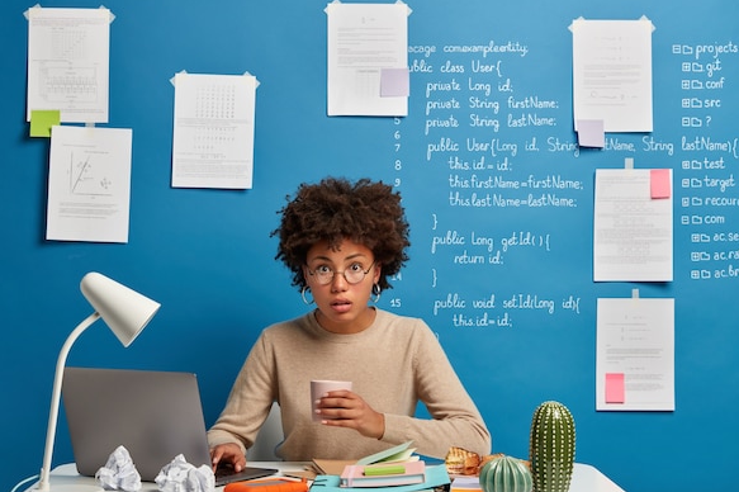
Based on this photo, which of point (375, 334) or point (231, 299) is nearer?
point (375, 334)

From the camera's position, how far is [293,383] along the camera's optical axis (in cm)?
272

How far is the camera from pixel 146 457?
2117 millimetres

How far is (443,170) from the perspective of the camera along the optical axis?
330 centimetres

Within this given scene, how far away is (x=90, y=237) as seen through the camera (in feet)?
10.8

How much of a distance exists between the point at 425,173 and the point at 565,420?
1.44 m

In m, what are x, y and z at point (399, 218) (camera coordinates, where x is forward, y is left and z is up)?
(2.74, -0.08, 0.07)

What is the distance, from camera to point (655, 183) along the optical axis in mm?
3294

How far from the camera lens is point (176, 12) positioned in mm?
3308

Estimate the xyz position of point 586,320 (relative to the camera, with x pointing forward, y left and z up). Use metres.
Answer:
(3.27, -0.70, -0.24)

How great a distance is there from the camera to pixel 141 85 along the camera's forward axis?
130 inches

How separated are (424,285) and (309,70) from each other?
789 millimetres

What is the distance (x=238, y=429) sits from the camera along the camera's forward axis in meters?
2.66

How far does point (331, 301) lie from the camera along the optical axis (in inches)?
101

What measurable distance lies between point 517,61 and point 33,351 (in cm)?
182

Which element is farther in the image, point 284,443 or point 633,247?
point 633,247

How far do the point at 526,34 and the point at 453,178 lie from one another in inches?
20.6

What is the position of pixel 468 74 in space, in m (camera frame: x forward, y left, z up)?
(3.31, -0.32, 0.56)

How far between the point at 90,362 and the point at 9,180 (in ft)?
2.11

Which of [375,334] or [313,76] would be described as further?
[313,76]

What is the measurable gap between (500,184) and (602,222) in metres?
0.35
